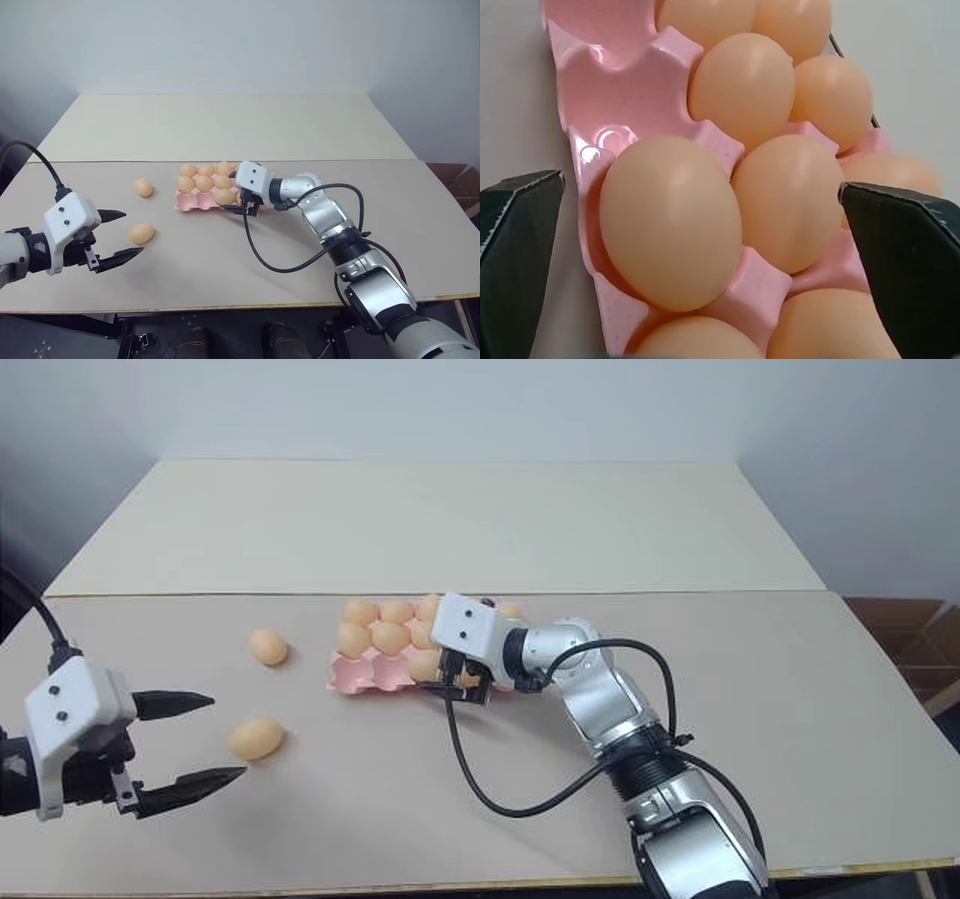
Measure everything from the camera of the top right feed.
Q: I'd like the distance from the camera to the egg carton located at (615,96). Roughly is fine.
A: 15 centimetres.
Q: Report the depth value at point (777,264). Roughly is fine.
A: 14 centimetres.
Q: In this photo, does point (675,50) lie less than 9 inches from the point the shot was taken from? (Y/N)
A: Y.
